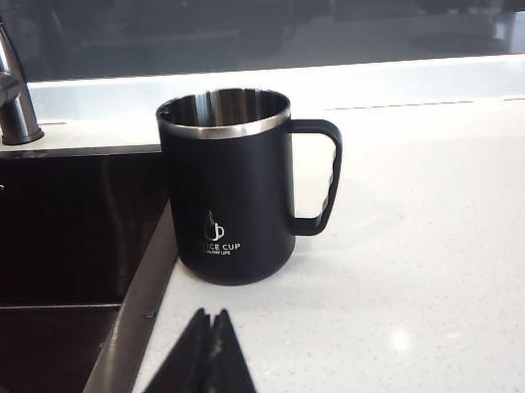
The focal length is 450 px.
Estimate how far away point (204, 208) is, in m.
0.27
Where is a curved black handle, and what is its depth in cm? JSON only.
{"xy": [312, 226], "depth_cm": 29.9}
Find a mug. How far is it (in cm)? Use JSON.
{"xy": [225, 138], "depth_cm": 24.6}
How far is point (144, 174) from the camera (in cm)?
49.8
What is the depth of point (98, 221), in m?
0.52
